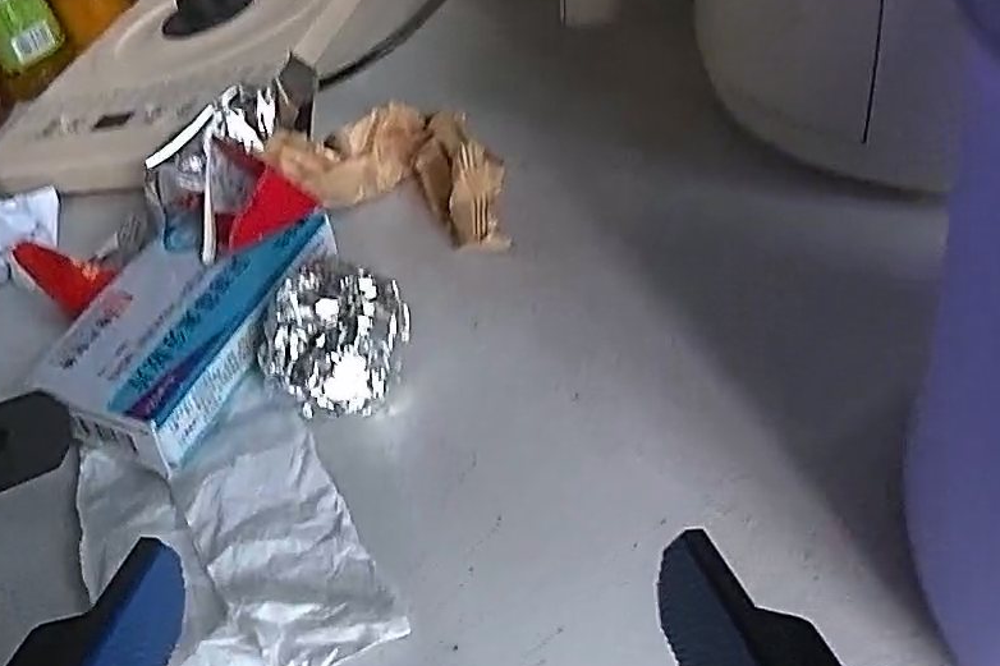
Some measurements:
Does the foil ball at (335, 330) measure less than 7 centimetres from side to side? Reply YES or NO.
YES
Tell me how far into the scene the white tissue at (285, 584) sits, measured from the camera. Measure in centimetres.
roughly 19.4 centimetres
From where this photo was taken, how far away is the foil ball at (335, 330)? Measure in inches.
roughly 8.6 inches
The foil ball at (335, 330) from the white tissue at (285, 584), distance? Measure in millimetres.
roughly 71 millimetres
